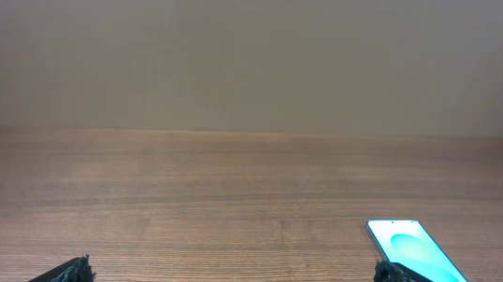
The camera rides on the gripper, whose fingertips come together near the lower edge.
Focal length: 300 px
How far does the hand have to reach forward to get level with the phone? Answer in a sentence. Along the gripper's pointing direction, the phone lies ahead of the fingertips by 20.1cm.
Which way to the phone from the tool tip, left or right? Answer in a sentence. In the photo, the phone is found to the right of the gripper.
